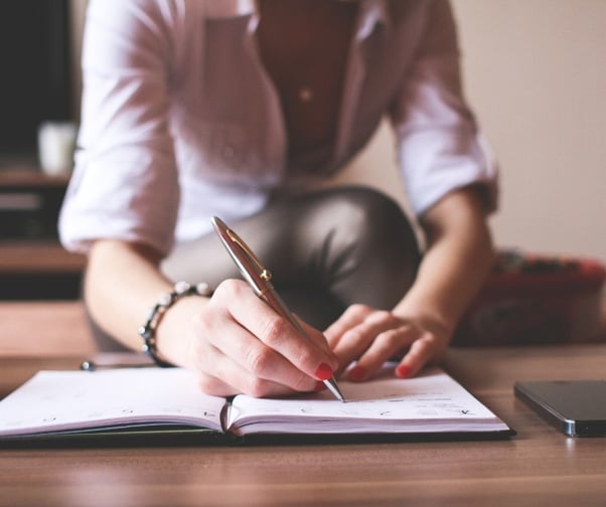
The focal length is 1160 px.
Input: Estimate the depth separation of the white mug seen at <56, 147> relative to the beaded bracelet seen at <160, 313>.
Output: Estimated 138.1 cm.
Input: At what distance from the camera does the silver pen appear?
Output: Roughly 63.5 cm.
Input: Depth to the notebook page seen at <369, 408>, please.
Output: Its depth is about 61.9 cm.
